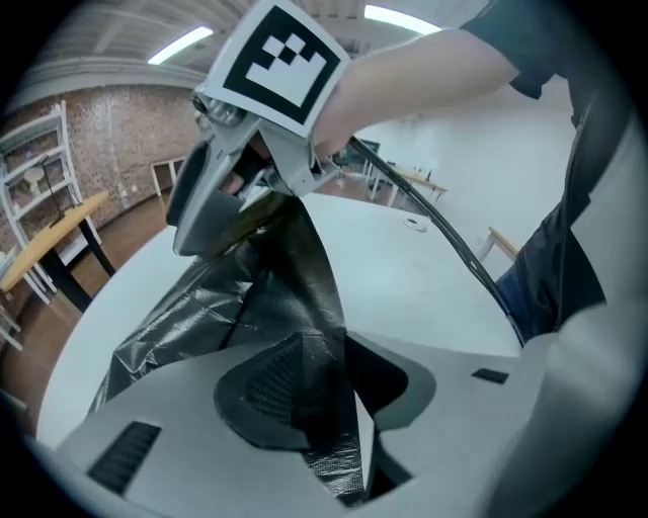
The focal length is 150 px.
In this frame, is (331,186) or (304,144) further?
(331,186)

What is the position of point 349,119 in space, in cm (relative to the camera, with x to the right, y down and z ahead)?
(2.3, -11.0, 9.8)

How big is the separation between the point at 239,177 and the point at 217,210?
0.030m

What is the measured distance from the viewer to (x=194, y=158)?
10.2 centimetres

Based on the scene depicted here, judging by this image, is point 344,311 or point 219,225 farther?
point 344,311

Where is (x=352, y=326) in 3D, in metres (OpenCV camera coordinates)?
(0.031, 0.069, 0.139)

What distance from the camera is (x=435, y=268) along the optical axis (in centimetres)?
22.5

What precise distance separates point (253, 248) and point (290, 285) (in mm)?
72

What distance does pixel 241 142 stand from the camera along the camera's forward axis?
0.235ft

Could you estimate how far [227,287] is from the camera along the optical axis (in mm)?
154

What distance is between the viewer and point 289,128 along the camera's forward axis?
7.7cm

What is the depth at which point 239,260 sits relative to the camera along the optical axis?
0.177 meters

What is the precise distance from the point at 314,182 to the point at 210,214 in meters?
0.102

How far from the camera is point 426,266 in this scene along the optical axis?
226 millimetres

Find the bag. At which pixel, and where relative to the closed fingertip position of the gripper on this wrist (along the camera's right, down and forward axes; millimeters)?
(193, 309), offset (-138, 2, 15)

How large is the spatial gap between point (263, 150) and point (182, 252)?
0.103m

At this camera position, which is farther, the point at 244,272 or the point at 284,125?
the point at 244,272

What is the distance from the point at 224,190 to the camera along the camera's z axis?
9.4 cm
